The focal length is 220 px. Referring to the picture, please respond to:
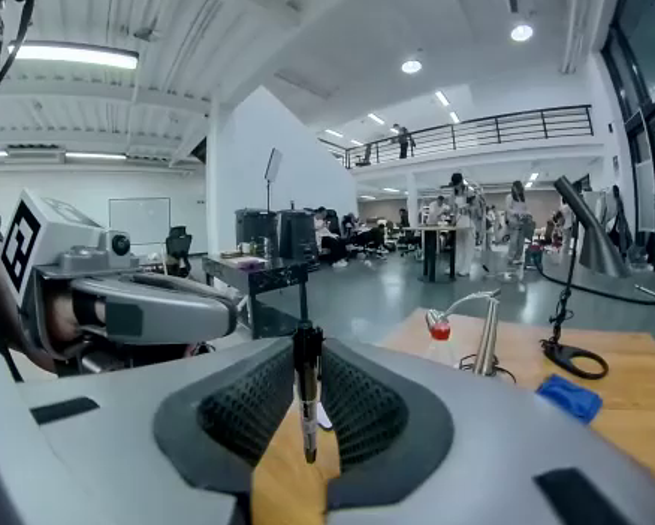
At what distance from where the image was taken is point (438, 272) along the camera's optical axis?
3411 millimetres

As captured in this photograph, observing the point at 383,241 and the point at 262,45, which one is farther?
the point at 383,241

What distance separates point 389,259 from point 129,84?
5.044m

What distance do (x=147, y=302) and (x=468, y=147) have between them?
615.5cm

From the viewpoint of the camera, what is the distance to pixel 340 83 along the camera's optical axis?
4.073 meters

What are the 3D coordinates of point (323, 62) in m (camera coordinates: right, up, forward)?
(-0.023, 3.943, 3.462)

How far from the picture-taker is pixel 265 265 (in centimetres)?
158.5

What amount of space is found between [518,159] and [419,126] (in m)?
2.547

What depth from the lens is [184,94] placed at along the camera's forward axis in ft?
7.005

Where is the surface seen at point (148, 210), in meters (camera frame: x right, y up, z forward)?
(-3.586, 0.971, 3.691)

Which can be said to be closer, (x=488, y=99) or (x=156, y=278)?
(x=156, y=278)

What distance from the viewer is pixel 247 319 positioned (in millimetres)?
1792

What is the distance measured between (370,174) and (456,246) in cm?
327.5

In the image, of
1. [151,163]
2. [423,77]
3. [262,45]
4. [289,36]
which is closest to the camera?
[289,36]

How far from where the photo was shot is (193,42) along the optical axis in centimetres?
129.2

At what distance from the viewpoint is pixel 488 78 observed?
3.722 m

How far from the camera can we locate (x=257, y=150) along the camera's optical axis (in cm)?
304.2
